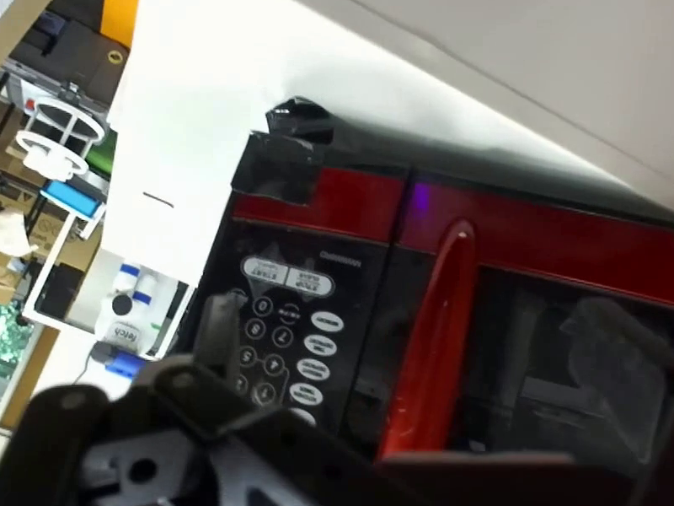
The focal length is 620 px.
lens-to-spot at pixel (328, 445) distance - 91 mm
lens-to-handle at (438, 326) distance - 288 mm
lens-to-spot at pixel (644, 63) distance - 280 mm
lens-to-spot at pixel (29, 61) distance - 2194 mm
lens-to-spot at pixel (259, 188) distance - 351 mm
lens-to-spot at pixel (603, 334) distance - 150 mm
